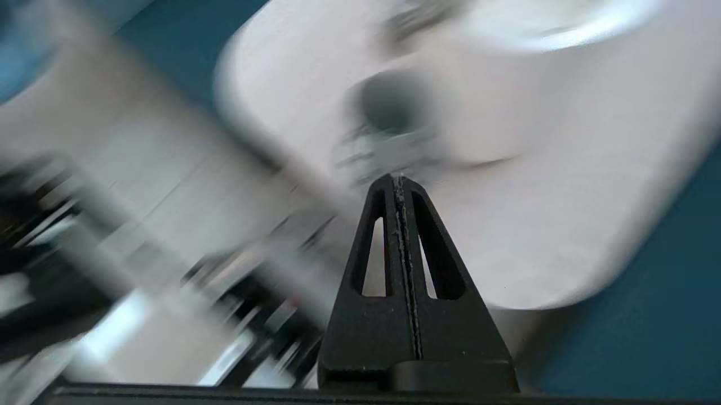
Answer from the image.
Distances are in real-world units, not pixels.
Calculate the distance from point (172, 143) to point (562, 151).
Answer:
Roughly 1.45 m in a straight line.
Calculate the distance from point (152, 107) to point (127, 187).
Answer:
Roughly 0.36 m in a straight line.
Calculate the distance from point (673, 68) to point (143, 161).
Answer:
Roughly 1.63 m in a straight line.
depth check: point (562, 151) vs point (143, 161), which is farther
Answer:
Point (143, 161), it's more distant.
Which would the camera see as farther away: point (127, 187) or point (205, 279)?
Answer:
Farther: point (127, 187)
Point (172, 143) vs point (673, 68): is the first one farther from the camera?
Answer:
yes
what depth is point (152, 107) at
Answer:
I'd say 1.55 m.
